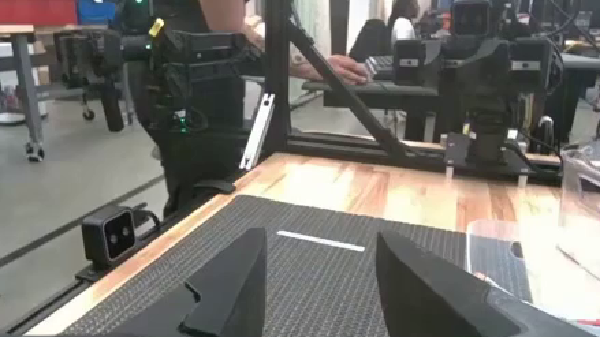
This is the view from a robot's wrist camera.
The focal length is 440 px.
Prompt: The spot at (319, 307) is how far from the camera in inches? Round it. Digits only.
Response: 16

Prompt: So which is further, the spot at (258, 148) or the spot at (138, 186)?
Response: spot at (138, 186)

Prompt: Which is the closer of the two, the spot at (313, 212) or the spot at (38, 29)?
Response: spot at (313, 212)

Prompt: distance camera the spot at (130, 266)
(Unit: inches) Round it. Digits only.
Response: 18

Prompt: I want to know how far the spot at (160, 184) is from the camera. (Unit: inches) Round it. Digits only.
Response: 117

